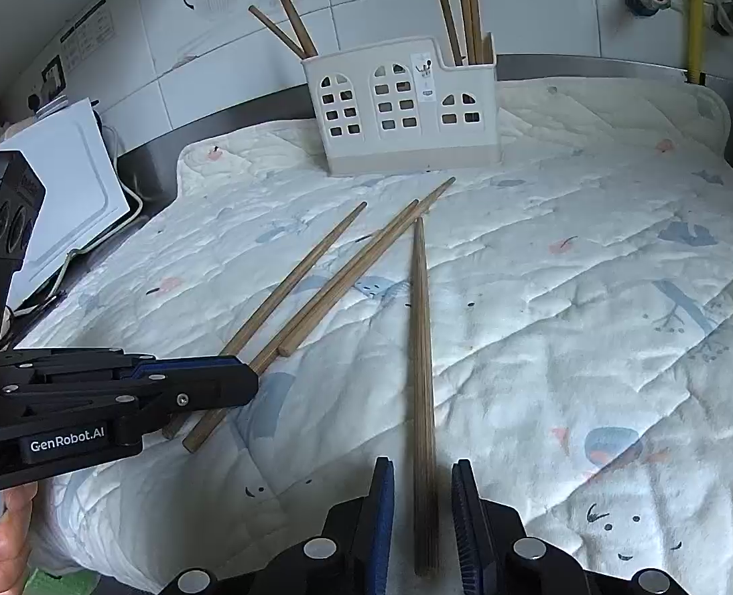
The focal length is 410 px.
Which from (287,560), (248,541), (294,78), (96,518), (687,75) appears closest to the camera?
(287,560)

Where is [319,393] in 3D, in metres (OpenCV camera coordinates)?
(-0.020, 0.040, 0.169)

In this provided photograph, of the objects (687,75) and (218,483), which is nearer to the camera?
(218,483)

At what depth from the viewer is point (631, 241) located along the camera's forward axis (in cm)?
21.9

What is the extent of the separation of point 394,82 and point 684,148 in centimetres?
34.8

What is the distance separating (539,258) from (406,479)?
15.3 cm

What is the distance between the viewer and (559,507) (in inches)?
4.01

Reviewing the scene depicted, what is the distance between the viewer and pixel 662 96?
0.35m

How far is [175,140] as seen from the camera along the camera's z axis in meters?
0.63

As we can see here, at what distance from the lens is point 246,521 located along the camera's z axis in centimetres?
12.4

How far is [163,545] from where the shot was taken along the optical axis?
12.2 cm

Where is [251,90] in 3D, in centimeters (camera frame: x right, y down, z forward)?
(-18.0, -32.0, 55.9)

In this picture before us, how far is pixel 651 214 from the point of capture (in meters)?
0.25

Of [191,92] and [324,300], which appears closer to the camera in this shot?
[324,300]

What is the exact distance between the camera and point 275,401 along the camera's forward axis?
0.563ft

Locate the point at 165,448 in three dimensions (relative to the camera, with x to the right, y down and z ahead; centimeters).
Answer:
(-9.4, 6.4, 16.4)

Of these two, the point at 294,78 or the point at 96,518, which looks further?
the point at 294,78

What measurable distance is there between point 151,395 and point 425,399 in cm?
10.2

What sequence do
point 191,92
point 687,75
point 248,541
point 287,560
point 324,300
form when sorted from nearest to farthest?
point 287,560 → point 248,541 → point 324,300 → point 687,75 → point 191,92

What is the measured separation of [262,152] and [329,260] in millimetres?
371

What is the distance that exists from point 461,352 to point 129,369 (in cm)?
15.2

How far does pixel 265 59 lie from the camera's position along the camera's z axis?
0.52 meters

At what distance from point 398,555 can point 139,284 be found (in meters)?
0.34
